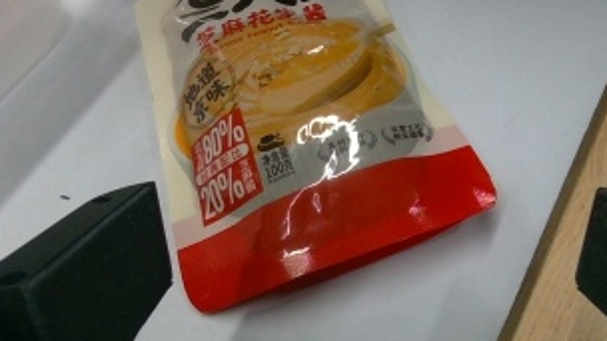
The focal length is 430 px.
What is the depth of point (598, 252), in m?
0.083
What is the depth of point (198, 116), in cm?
13.7
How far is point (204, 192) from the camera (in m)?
0.128
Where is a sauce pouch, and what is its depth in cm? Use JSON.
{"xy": [310, 142], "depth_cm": 12.0}
